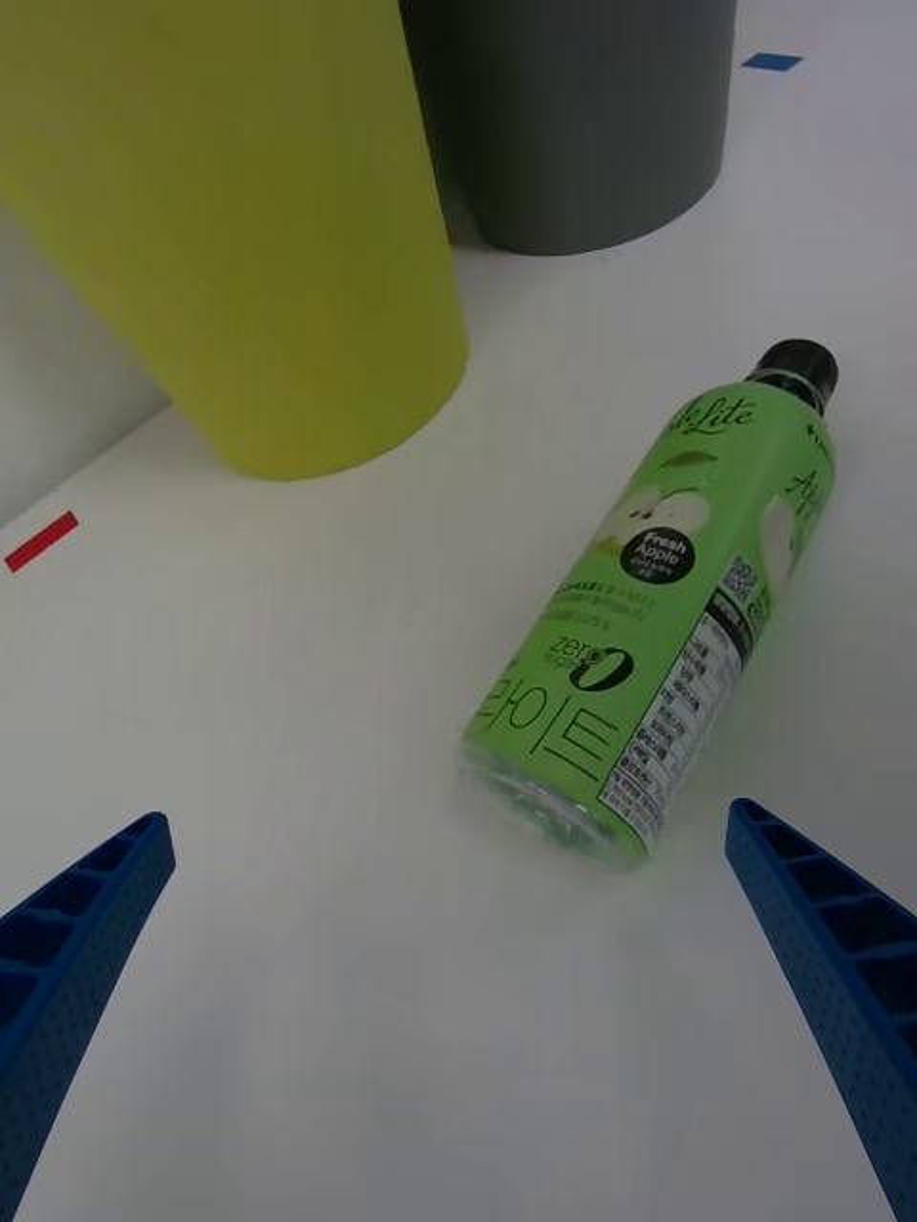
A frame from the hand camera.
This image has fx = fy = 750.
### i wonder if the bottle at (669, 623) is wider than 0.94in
Yes.

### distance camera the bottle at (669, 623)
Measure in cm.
21.2cm from the camera.

